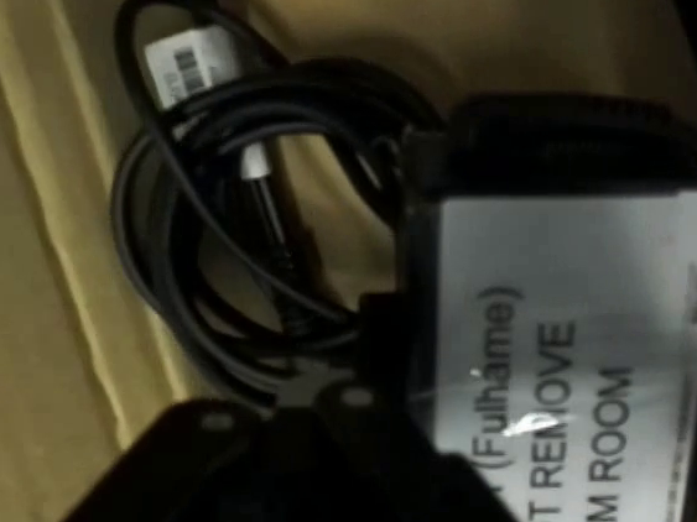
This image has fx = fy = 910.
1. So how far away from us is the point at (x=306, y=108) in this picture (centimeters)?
18.9 centimeters from the camera.
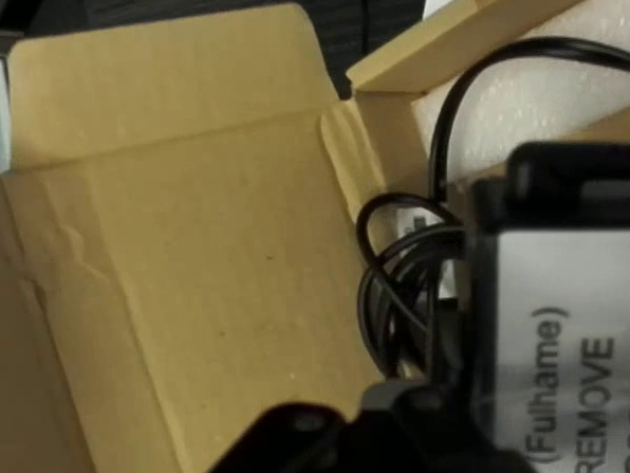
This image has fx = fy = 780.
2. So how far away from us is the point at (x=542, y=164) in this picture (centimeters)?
12.9 centimeters from the camera.
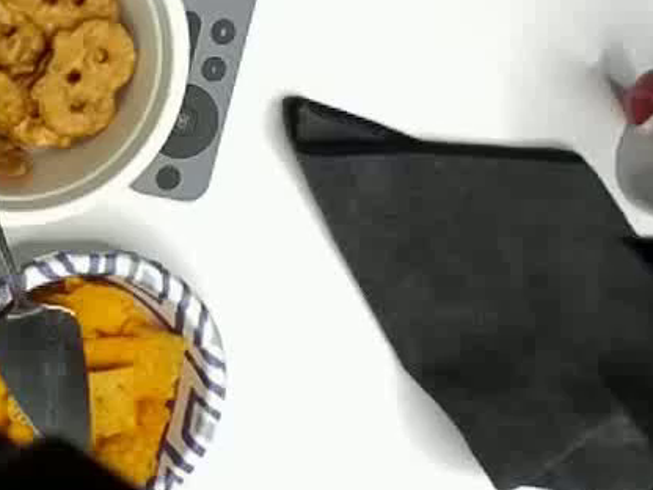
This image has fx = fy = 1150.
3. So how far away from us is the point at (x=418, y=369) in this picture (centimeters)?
67.5 centimeters from the camera.
